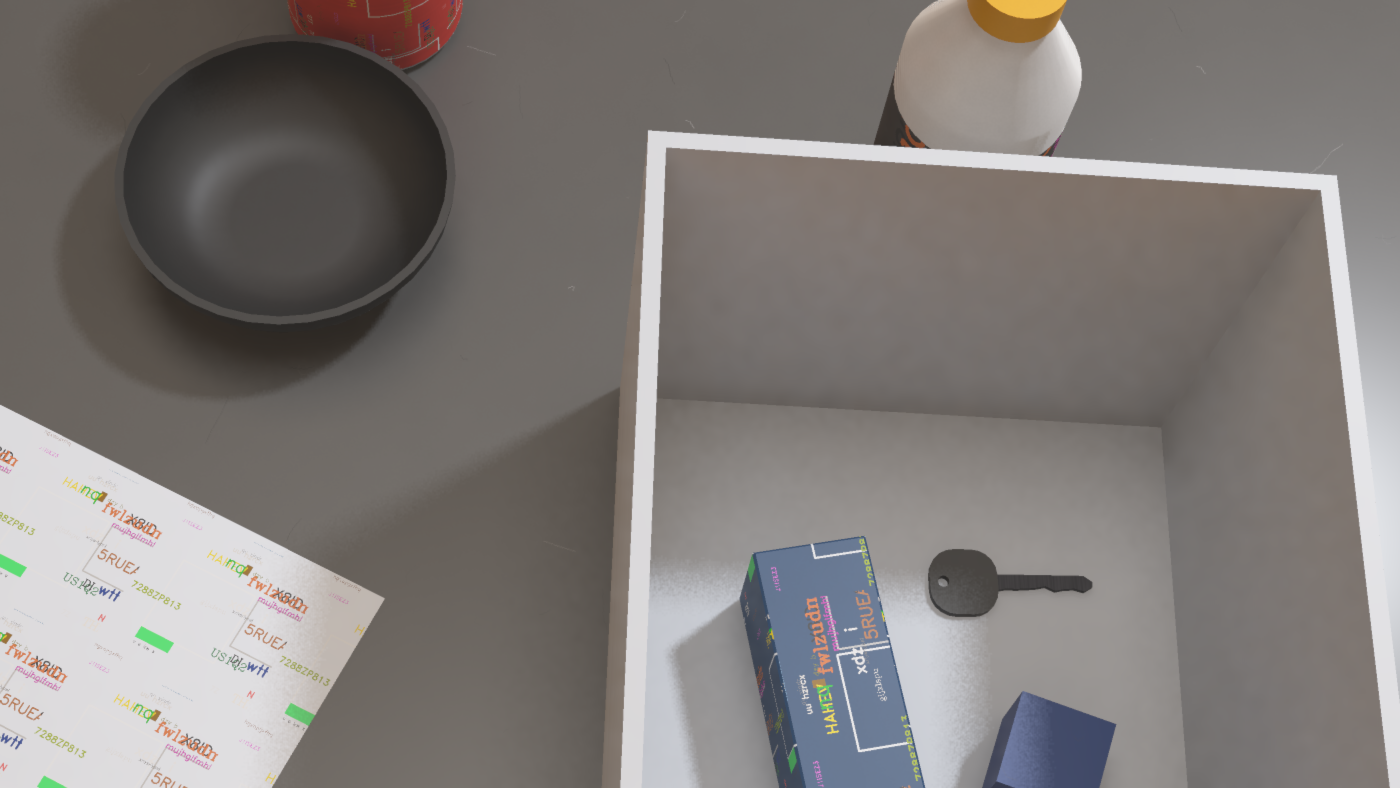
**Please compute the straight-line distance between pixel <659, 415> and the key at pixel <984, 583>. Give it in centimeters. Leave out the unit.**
12.7

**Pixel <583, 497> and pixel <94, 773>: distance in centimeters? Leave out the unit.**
18.5

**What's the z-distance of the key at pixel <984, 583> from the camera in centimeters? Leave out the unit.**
73.0

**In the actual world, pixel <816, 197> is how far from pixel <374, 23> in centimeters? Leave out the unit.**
22.4

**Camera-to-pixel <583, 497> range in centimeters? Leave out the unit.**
73.8

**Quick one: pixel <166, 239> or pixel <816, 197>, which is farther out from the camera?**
pixel <166, 239>

